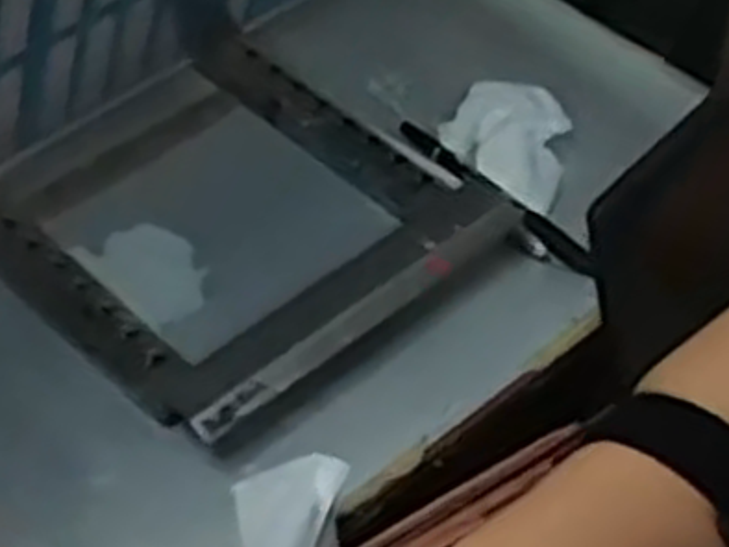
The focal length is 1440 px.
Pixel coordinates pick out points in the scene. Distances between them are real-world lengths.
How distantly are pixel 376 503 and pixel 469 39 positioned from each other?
31.9cm

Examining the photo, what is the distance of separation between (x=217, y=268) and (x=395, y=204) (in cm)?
9.5

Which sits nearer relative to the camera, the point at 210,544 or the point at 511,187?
the point at 210,544

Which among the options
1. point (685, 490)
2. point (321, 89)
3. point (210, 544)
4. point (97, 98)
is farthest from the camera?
point (321, 89)

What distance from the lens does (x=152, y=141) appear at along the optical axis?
2.548 ft

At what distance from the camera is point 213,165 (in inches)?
30.28

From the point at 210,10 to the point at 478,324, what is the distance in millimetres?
246

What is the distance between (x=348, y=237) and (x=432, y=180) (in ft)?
0.175

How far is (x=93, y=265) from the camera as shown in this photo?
723 mm

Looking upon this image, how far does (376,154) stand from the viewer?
75.5cm

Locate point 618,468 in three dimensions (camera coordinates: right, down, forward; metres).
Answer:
(0.070, 0.053, 0.392)

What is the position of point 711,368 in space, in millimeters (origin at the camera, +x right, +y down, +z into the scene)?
(103, 28, 424)

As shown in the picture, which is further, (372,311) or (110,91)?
(110,91)

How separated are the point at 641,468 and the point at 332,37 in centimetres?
49.9

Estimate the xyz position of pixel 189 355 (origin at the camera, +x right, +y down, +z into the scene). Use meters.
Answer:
(-0.083, 0.039, 0.684)

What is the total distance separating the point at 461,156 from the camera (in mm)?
751

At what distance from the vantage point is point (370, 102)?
0.807m

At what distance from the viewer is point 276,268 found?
722 mm

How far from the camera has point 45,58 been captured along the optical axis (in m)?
0.663

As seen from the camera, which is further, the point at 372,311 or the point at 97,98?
the point at 97,98

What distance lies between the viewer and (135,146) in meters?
0.773

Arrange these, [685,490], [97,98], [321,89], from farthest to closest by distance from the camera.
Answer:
[321,89] > [97,98] > [685,490]

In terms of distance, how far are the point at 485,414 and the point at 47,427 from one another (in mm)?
203
